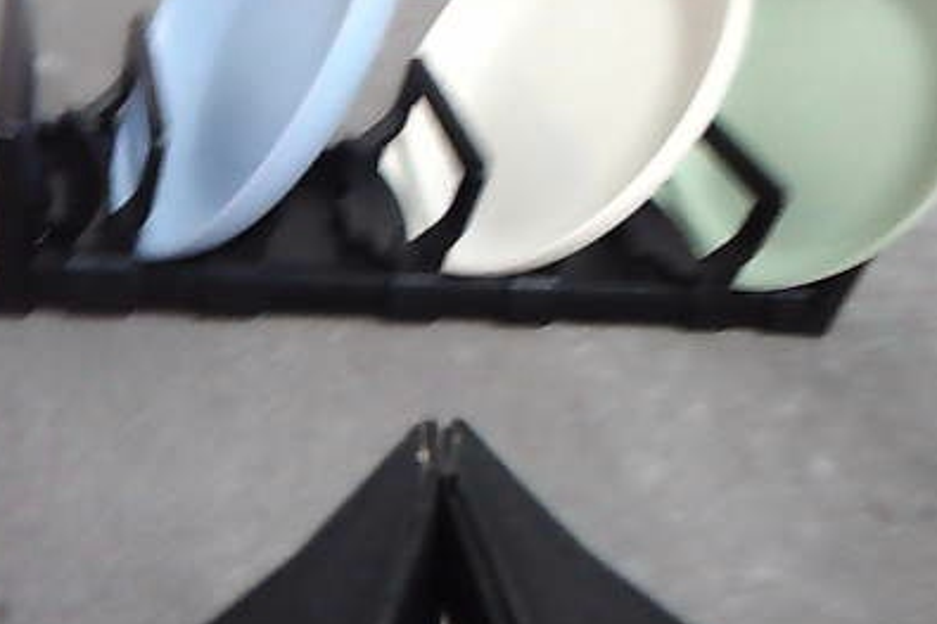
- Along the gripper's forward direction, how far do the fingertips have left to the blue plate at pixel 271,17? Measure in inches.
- Roughly 13.6 in.
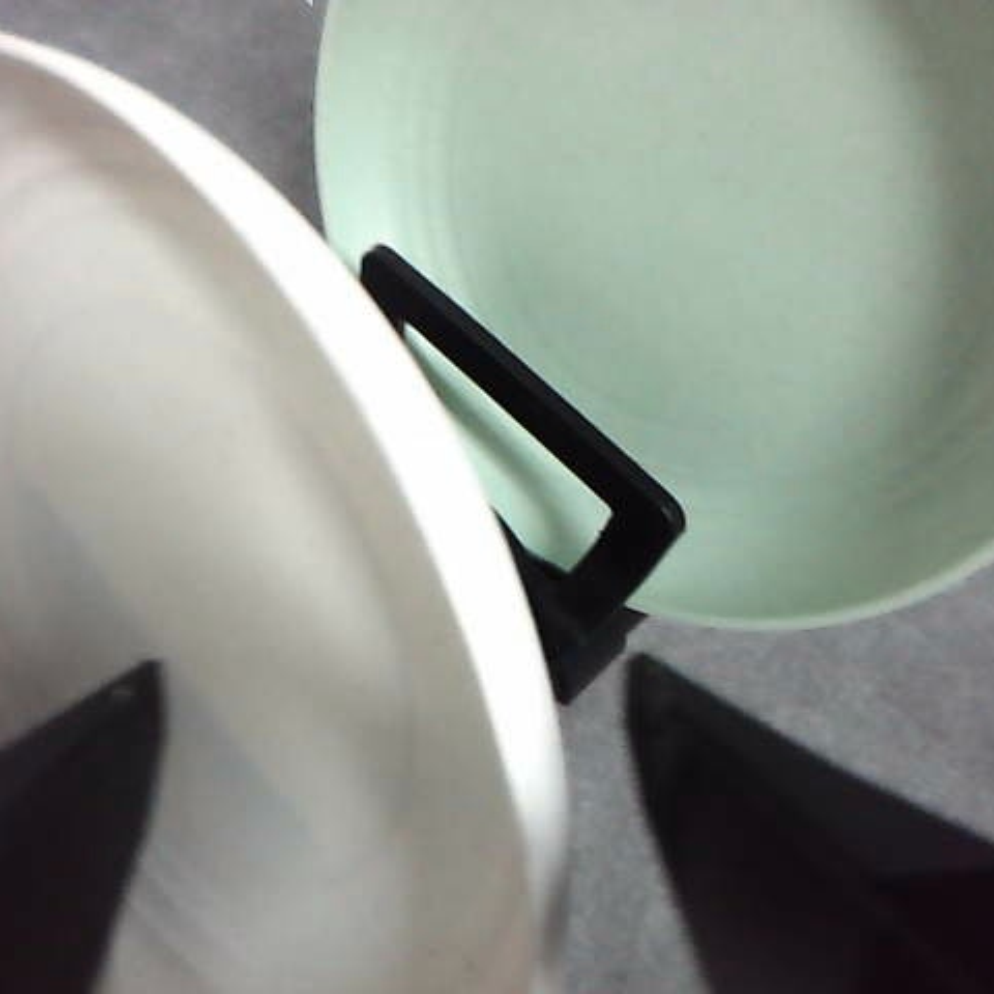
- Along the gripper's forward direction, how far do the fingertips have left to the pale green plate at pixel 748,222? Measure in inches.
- Roughly 4.2 in.
